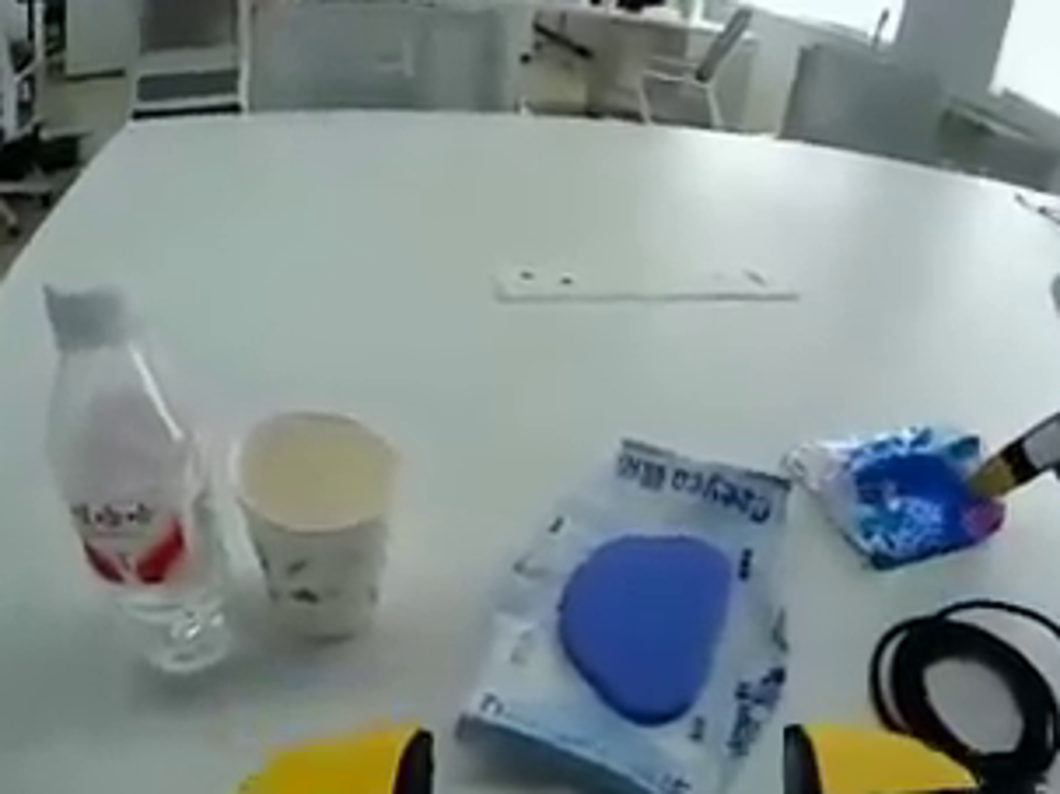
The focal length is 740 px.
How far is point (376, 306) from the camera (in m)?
0.548
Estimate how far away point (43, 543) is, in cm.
29.8
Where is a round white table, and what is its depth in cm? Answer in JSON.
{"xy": [865, 369], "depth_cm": 61.0}
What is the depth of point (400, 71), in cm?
109.5
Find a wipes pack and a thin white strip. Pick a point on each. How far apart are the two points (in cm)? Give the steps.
Wipes pack: at (641, 627), depth ≈ 33.2 cm
Thin white strip: at (645, 285), depth ≈ 65.5 cm
Gap across the image ≈ 21.5 cm
Depth gap = 65.5 − 33.2 = 32.3 cm
Total distance = √(gap across the image² + depth gap²) = √(21.5² + 32.3²) = 38.8 cm
